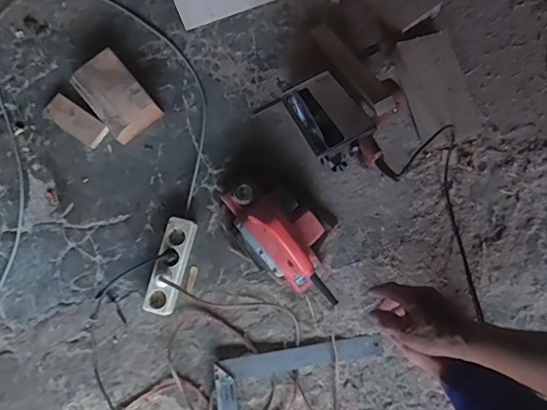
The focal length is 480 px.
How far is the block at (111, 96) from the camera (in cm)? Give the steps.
Opposite edges: (87, 61), (143, 130)
Actual size ≈ 20.4 cm
Size in pixels = sqrt((143 - 87)^2 + (130 - 61)^2) = 89 px
Depth = focal length * actual size / size in pixels = 480 * 20.4 / 89 = 110.0 cm
